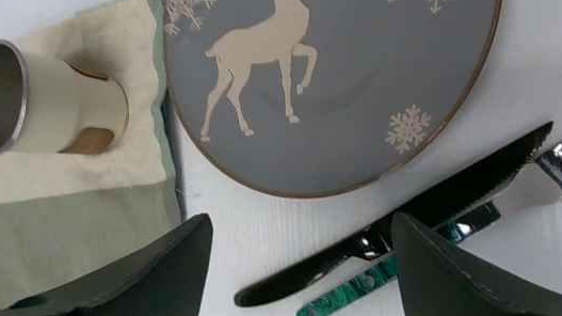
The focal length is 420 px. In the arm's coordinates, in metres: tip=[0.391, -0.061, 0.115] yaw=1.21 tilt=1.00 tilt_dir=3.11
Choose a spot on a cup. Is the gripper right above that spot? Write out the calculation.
Cup: pixel (29, 101)
Spot straight below the gripper: (382, 213)
Offset right in the image ≈ -0.205 m
Offset up in the image ≈ 0.070 m
Image right, in the arm's axes = (cos(yaw), sin(yaw)) = (cos(1.21), sin(1.21)) = (0.353, 0.936)
Image up, in the arm's axes = (-sin(yaw), cos(yaw)) = (-0.936, 0.353)
Move = offset right × image right + offset up × image up = -0.205 × (0.353, 0.936) + 0.070 × (-0.936, 0.353) = (-0.138, -0.167) m
Target = tip + move = (0.391, -0.061) + (-0.138, -0.167) = (0.253, -0.228) m
Length of the move = √((-0.138)² + (-0.167)²) = 0.217 m
Lined up (within 0.02 m)? 0.217 ≥ 0.02, so no
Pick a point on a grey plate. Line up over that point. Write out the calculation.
Grey plate: pixel (330, 38)
Spot straight below the gripper: (382, 213)
Offset right in the image ≈ -0.027 m
Offset up in the image ≈ 0.103 m
Image right, in the arm's axes = (cos(yaw), sin(yaw)) = (cos(1.21), sin(1.21)) = (0.353, 0.936)
Image up, in the arm's axes = (-sin(yaw), cos(yaw)) = (-0.936, 0.353)
Move = offset right × image right + offset up × image up = -0.027 × (0.353, 0.936) + 0.103 × (-0.936, 0.353) = (-0.106, 0.011) m
Target = tip + move = (0.391, -0.061) + (-0.106, 0.011) = (0.285, -0.050) m
Length of the move = √((-0.106)² + 0.011²) = 0.107 m
Lined up already (within 0.02 m)? 0.107 ≥ 0.02, so no
